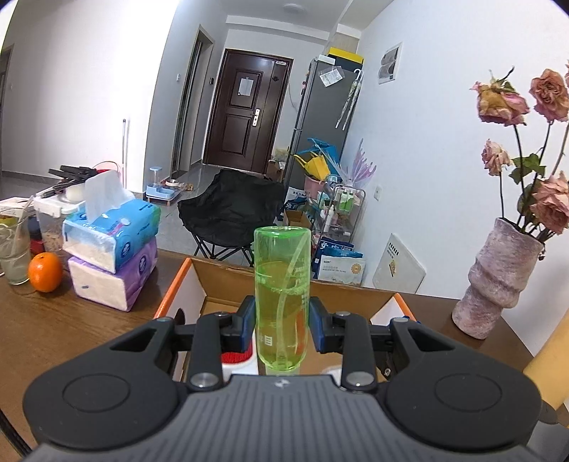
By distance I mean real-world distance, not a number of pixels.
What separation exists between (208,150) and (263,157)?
3.221 feet

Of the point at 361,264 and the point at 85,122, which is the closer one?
the point at 361,264

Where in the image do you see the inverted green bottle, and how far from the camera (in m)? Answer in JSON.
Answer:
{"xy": [282, 294], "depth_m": 0.132}

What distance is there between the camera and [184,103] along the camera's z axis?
118.97 inches

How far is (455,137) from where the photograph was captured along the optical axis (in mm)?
953

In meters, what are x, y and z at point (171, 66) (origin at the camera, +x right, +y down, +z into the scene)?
(-1.172, -1.788, 2.188)

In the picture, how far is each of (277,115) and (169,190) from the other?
2520mm

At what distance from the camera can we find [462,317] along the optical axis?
0.448 meters

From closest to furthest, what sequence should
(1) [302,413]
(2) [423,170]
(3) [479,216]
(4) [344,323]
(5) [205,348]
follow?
(1) [302,413] < (5) [205,348] < (4) [344,323] < (3) [479,216] < (2) [423,170]

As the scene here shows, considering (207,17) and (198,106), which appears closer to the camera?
(207,17)

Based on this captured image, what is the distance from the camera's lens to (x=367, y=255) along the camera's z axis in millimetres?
1709

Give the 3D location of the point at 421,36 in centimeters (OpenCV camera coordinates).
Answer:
(91.8, -133.5, 120.2)

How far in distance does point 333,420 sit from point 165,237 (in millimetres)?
2173

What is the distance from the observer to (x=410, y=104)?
1.393 meters

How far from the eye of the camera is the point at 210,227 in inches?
57.42

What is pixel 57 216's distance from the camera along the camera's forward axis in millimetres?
286

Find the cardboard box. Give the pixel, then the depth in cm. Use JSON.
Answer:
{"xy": [199, 284], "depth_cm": 37.5}

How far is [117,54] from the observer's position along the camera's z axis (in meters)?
1.782

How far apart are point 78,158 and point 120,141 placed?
0.634 metres
